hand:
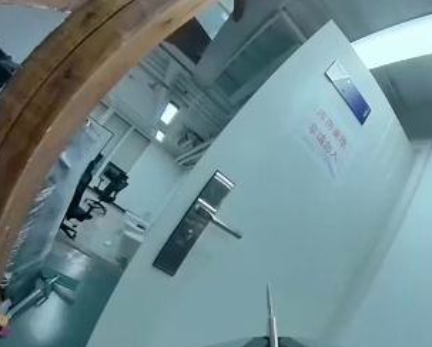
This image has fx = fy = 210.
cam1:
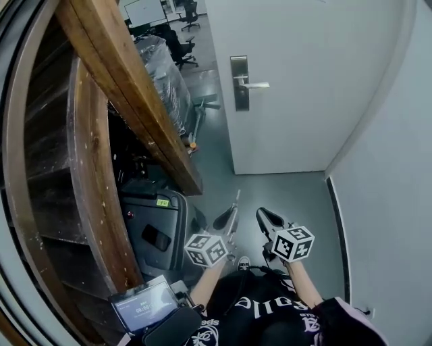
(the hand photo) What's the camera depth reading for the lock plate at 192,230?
around 0.625 m
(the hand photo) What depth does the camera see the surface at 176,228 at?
around 0.617 m
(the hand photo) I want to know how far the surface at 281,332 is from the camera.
around 0.665 m
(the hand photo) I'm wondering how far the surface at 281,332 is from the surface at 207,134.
around 3.867 m
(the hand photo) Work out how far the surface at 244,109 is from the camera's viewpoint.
around 0.700 m
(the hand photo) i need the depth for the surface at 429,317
around 0.429 m
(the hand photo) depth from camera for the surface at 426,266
around 0.564 m
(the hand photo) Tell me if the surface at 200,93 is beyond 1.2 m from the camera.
yes
